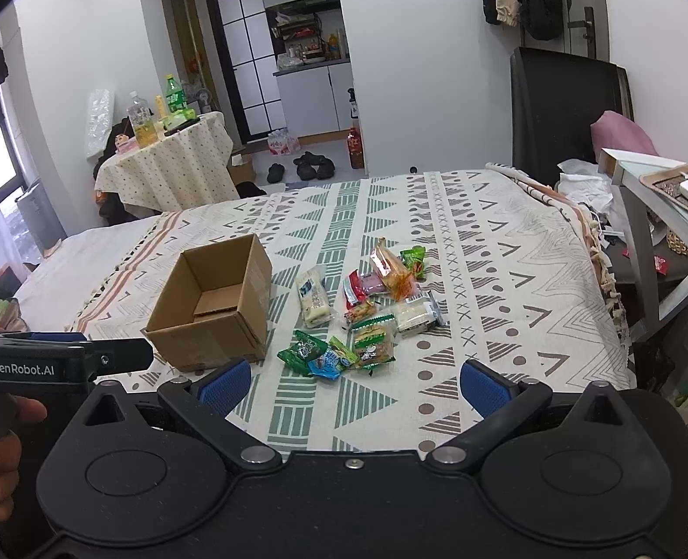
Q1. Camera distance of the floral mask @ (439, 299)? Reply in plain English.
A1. No floral mask in view, so I can't say.

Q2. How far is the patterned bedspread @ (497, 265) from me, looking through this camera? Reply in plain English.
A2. The image puts the patterned bedspread @ (497, 265) at a depth of 50.9 cm.

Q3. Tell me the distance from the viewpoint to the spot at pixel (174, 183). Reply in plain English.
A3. In this image, the depth of the spot at pixel (174, 183) is roughly 108.2 cm.

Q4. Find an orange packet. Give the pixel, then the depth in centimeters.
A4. (391, 267), 49.3 cm

